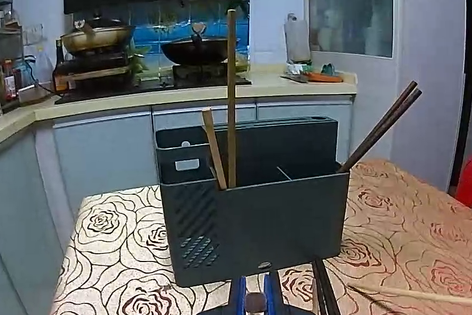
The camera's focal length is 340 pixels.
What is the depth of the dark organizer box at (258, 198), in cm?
37.3
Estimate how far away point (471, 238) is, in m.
0.44
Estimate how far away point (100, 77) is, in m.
1.20
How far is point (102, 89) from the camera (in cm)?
115.7
